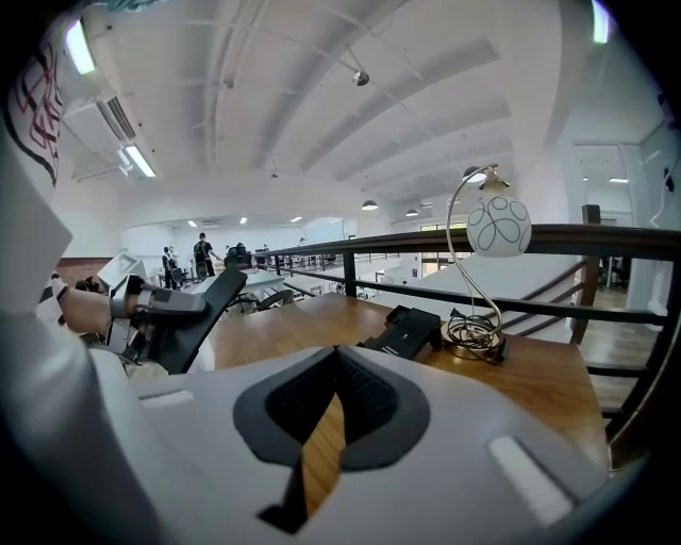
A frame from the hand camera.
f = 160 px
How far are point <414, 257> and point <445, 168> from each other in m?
3.52

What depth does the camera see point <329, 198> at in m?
5.13

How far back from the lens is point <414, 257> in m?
6.34

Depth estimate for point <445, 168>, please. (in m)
3.94

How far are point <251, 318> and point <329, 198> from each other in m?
5.18

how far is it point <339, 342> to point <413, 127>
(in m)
4.51

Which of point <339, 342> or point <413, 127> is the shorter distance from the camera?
point <339, 342>

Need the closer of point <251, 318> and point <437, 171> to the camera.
point <251, 318>

